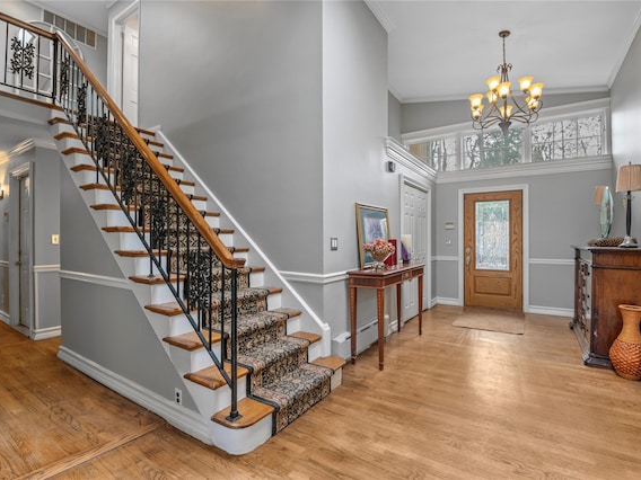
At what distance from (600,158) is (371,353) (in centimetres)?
450

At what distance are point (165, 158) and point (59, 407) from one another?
2.81m

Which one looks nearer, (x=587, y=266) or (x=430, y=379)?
(x=430, y=379)

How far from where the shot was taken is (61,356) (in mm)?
3713

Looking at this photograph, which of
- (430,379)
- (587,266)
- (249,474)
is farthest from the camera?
(587,266)

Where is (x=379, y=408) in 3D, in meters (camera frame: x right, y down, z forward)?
(0.44, 1.25, 2.56)

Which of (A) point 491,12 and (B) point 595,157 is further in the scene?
(B) point 595,157

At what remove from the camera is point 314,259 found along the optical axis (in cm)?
318

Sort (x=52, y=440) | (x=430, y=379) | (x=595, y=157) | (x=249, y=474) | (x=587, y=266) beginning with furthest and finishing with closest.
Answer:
(x=595, y=157), (x=587, y=266), (x=430, y=379), (x=52, y=440), (x=249, y=474)

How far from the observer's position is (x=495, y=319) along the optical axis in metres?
5.08

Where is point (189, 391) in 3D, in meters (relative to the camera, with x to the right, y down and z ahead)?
(-0.86, 1.00, 2.33)

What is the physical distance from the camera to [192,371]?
7.59 feet

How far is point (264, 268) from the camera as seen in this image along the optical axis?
11.4ft

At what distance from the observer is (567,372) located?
315 cm

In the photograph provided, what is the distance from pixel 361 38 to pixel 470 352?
3.62 meters

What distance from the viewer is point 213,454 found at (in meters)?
2.11

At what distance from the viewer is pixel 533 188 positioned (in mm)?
5507

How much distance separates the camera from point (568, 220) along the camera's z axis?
526 centimetres

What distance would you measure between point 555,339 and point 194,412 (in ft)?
13.4

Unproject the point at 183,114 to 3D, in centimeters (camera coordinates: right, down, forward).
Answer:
(-165, -152, 429)

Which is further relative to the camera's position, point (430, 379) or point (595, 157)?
point (595, 157)

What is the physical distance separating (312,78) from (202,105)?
154 centimetres

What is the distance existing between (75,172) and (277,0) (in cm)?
253
